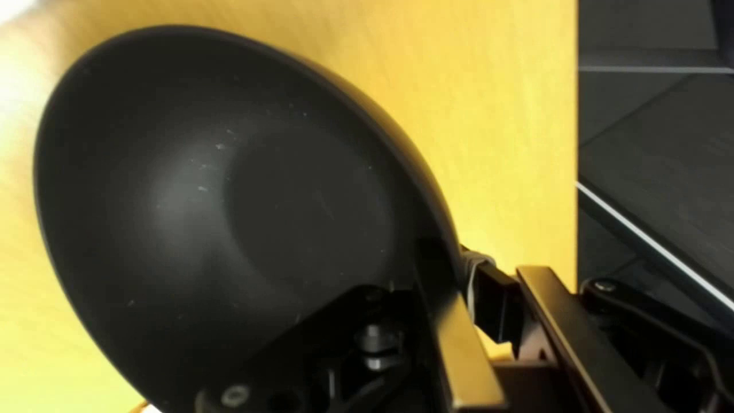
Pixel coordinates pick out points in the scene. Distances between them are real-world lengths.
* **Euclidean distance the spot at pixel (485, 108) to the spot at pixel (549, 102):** 5.9 cm
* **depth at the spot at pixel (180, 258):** 20.2 cm
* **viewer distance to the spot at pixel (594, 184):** 211.2 cm
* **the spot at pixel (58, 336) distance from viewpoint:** 27.0 cm
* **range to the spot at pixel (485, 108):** 29.1 cm
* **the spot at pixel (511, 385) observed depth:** 8.7 cm
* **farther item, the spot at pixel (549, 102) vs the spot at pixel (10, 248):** The spot at pixel (549, 102)
